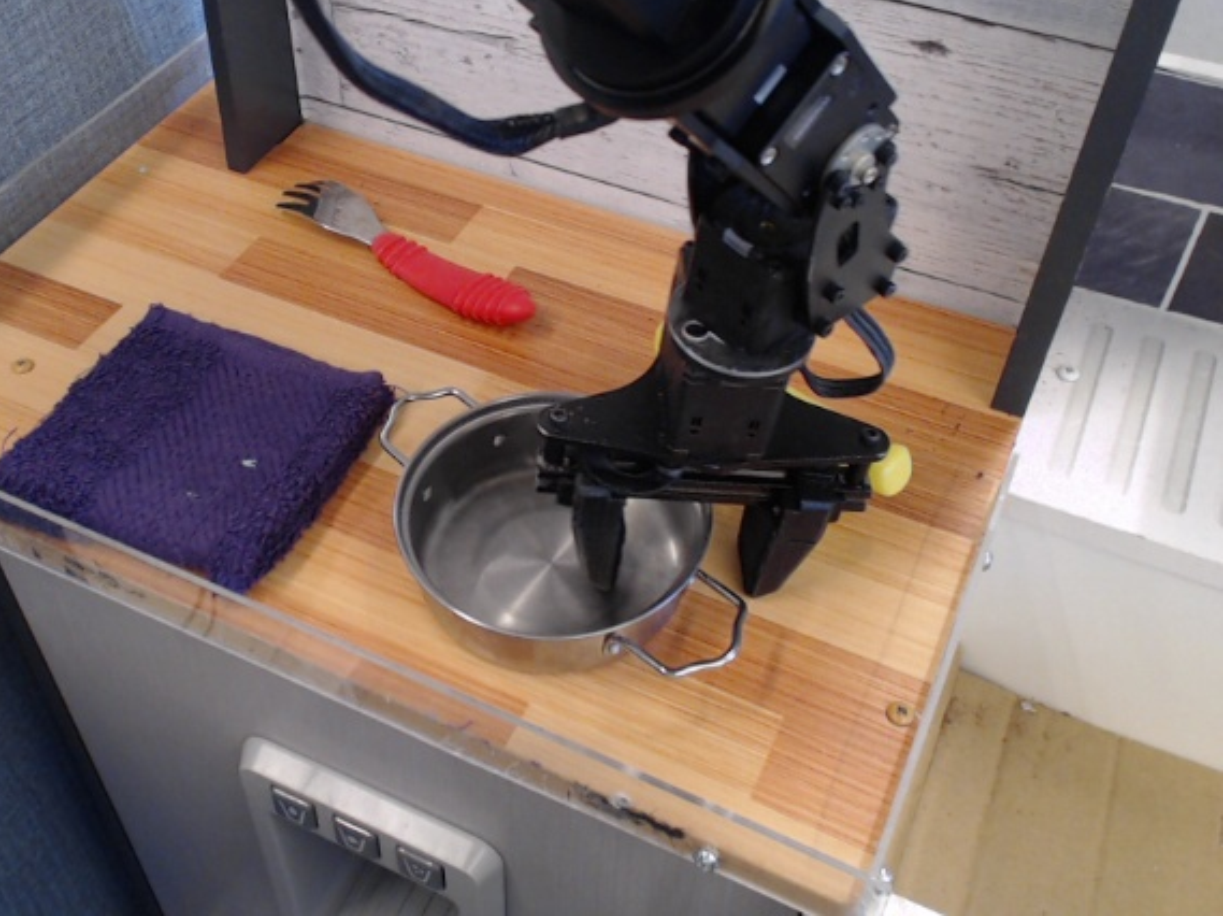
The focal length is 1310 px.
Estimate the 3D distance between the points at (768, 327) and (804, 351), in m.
0.019
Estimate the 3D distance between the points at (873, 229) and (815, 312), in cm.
2.5
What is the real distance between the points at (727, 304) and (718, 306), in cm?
0.4
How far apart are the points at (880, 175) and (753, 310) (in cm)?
4.8
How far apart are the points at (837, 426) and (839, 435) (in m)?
0.003
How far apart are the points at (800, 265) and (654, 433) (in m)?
0.081
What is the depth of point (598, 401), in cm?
38.9
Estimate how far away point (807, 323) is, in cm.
33.3
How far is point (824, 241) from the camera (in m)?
0.302
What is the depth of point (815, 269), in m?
0.309
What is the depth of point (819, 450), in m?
0.382
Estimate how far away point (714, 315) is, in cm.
34.3
